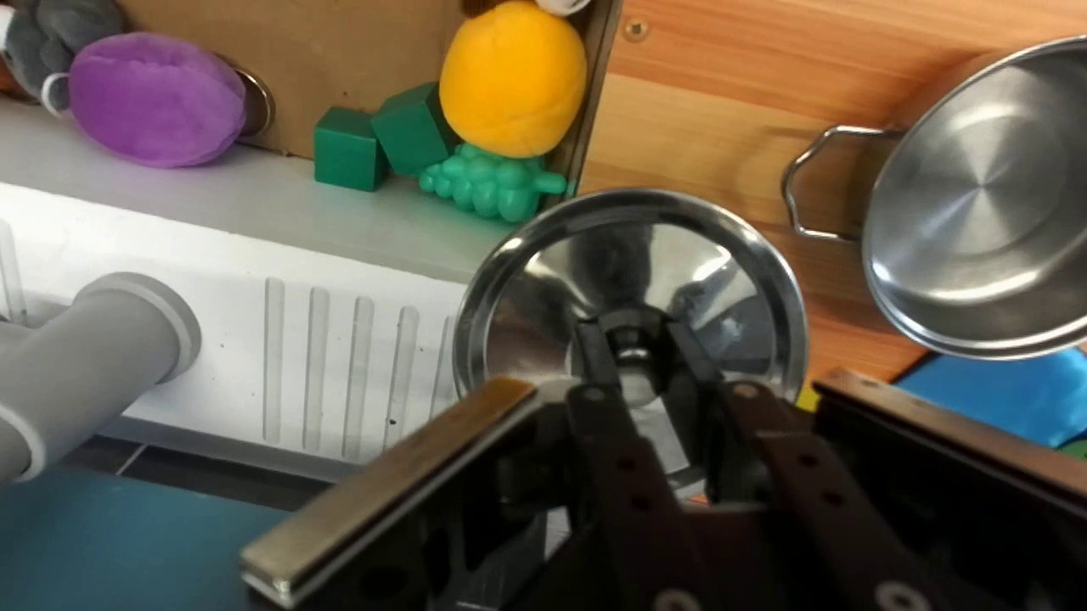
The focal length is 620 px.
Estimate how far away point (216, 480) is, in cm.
28.7
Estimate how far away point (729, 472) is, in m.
0.111
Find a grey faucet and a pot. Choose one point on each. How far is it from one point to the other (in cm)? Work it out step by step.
Grey faucet: at (92, 339), depth ≈ 23.3 cm
Pot: at (986, 187), depth ≈ 20.4 cm
Offset in the image plane ≈ 31.7 cm
Depth offset = 23.3 − 20.4 = 2.9 cm
Distance = √(offset in the image plane² + depth offset²) = √(31.7² + 2.9²) = 31.8 cm
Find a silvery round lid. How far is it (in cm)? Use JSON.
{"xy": [543, 296], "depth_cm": 17.8}
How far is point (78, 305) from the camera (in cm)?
24.5
